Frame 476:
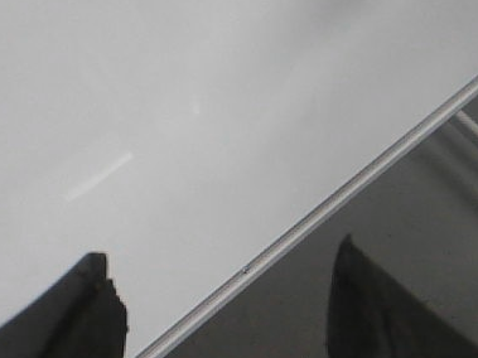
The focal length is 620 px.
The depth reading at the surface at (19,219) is 0.33 m.
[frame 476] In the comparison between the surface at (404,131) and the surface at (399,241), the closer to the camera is the surface at (404,131).
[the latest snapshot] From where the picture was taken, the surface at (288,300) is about 1.16 m away.
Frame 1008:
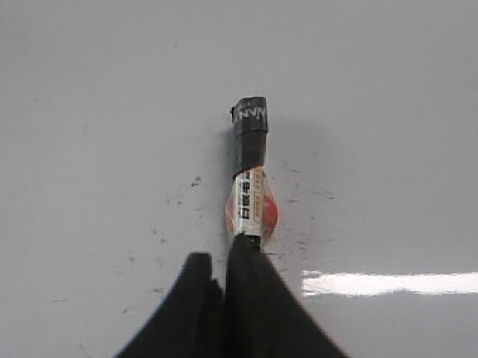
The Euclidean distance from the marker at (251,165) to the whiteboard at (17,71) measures 0.17 m.
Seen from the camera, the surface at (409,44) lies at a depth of 0.38 m.
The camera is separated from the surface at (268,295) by 0.10 m.
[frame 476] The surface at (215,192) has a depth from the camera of 0.41 m.
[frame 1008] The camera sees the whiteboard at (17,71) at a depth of 0.39 m.
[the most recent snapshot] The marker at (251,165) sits 0.34 m from the camera.
